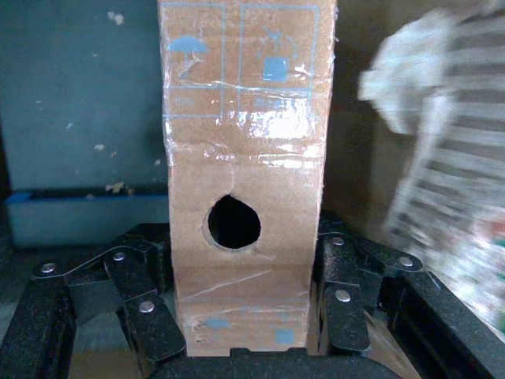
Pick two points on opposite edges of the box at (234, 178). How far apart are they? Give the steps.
True size: about 4.8 cm
Endpoints: (169, 178), (323, 178)
Apparent size = 323 - 169 = 154 px
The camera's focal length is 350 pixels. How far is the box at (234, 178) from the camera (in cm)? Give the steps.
Distance from the camera = focal length * true size / apparent size = 350 * 4.8 / 154 = 10.9 cm
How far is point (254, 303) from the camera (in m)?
0.12
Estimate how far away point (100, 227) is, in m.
0.26
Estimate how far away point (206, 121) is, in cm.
10.2
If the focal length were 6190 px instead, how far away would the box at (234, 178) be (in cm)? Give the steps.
Distance from the camera = focal length * true size / apparent size = 6190 * 4.8 / 154 = 192.9 cm
